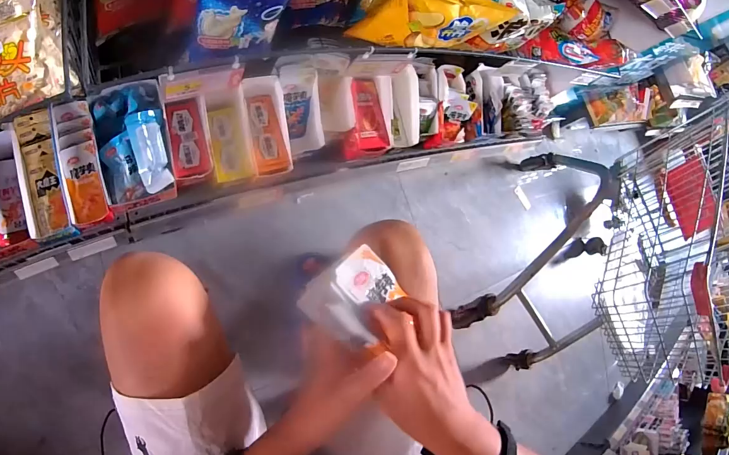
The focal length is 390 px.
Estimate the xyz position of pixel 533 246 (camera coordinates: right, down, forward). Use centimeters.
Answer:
(58.0, 5.5, 124.6)

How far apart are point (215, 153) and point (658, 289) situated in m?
1.174

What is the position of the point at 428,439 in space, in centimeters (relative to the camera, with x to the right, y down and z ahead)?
(6.2, 19.5, 32.0)

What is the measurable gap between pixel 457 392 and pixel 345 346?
117 mm

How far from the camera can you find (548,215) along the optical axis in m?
1.352

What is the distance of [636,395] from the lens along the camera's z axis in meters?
1.297

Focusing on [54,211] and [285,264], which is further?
[285,264]

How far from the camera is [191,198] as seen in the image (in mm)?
664

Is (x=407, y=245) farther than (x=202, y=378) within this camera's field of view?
Yes

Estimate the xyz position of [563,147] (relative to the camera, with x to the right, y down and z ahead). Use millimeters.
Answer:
(818, -345, 1427)

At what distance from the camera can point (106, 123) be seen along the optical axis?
542 millimetres

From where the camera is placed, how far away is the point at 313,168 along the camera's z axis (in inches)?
30.76

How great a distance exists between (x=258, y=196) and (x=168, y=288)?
0.450 metres

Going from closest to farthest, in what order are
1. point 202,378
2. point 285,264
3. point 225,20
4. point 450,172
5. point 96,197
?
point 202,378 < point 225,20 < point 96,197 < point 285,264 < point 450,172

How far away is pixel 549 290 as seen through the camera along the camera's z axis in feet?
4.214

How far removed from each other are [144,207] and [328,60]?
432mm

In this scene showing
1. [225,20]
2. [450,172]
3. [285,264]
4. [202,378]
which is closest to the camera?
[202,378]

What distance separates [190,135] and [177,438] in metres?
0.517

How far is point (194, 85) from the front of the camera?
0.403m

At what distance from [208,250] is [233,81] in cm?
48.5

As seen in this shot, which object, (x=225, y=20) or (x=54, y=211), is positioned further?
(x=54, y=211)

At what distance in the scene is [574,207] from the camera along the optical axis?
1458 millimetres

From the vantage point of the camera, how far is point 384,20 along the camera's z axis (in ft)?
1.761
